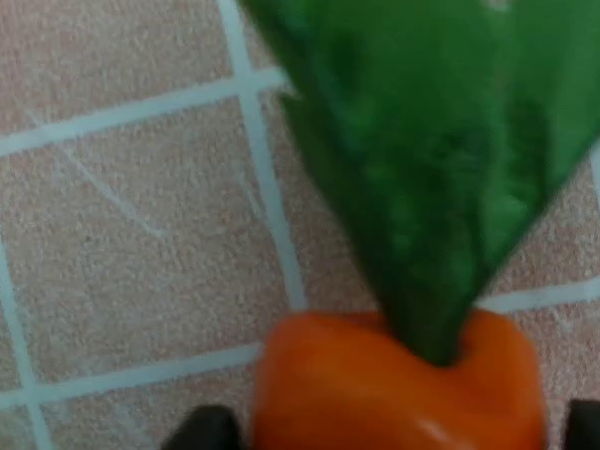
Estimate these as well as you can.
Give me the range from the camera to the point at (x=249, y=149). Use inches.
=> 6.3 inches
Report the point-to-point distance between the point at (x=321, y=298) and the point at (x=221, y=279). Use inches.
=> 0.7 inches
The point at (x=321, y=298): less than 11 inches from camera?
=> yes
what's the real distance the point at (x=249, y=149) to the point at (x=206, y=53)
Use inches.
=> 0.7 inches
